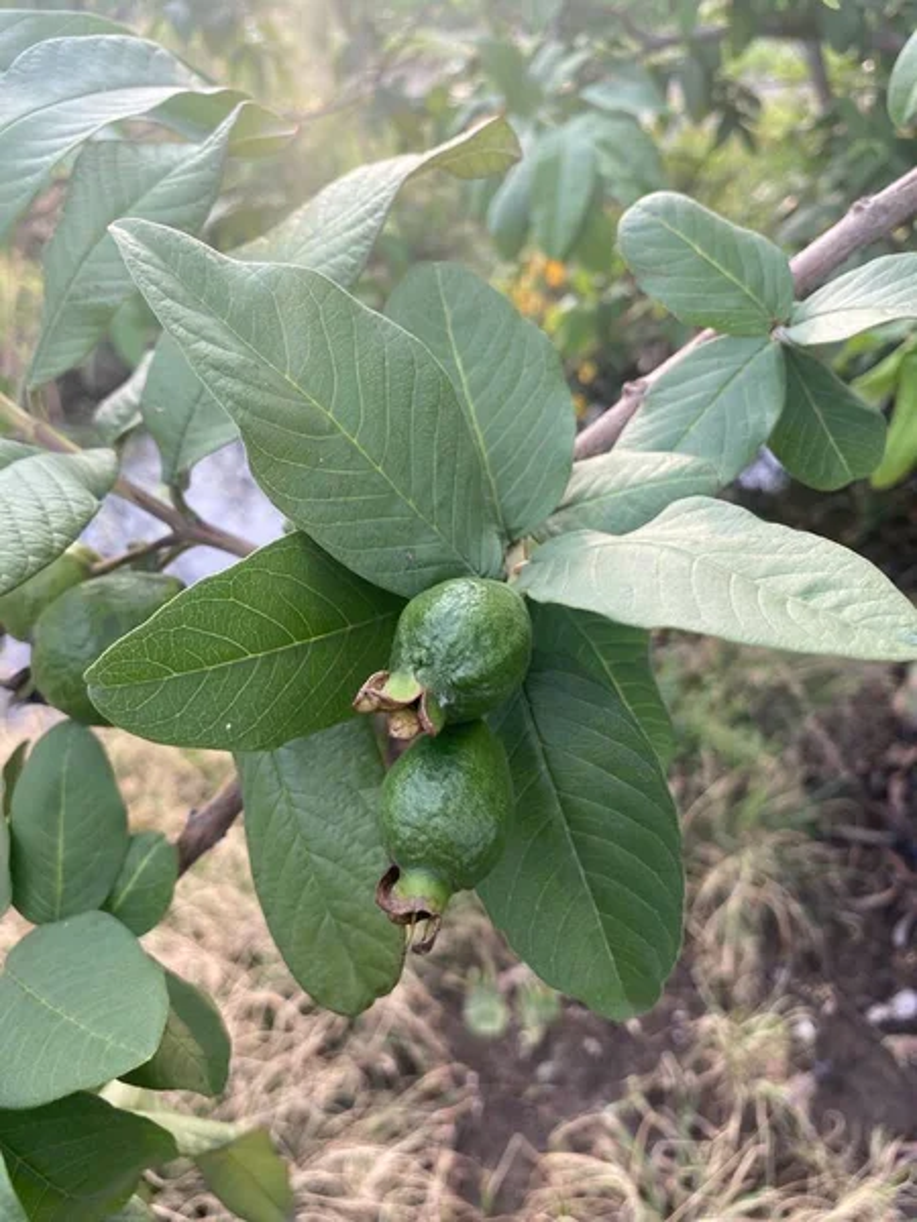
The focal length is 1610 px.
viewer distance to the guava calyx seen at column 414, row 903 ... 34.5 centimeters
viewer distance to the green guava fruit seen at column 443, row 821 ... 34.9 centimeters
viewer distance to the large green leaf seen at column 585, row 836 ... 41.3 centimeters
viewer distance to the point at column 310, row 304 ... 37.0 centimeters
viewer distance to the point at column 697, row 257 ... 47.5 centimeters
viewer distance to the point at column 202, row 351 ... 36.0 centimeters
